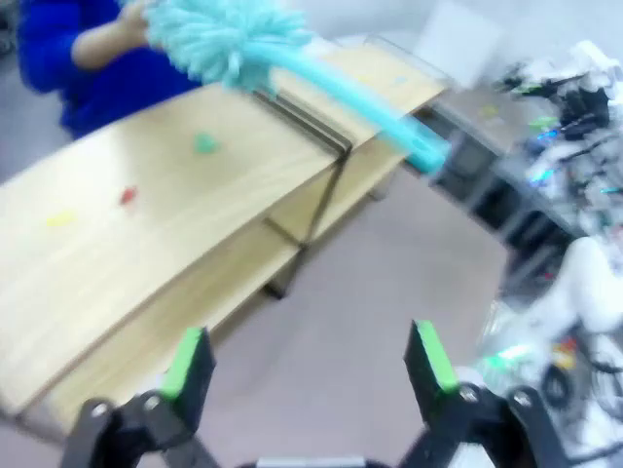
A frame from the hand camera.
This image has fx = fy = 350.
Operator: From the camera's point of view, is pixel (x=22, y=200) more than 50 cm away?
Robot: Nope.
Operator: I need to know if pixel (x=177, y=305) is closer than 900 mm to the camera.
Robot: Yep.
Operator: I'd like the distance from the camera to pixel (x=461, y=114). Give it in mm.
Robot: Roughly 1685 mm from the viewpoint.
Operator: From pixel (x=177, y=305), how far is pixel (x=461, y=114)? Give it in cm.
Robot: It comes to 175.5 cm.
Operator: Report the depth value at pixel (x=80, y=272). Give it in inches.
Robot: 8.9 in from the camera.
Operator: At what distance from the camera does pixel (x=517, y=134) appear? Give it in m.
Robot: About 1.824 m.
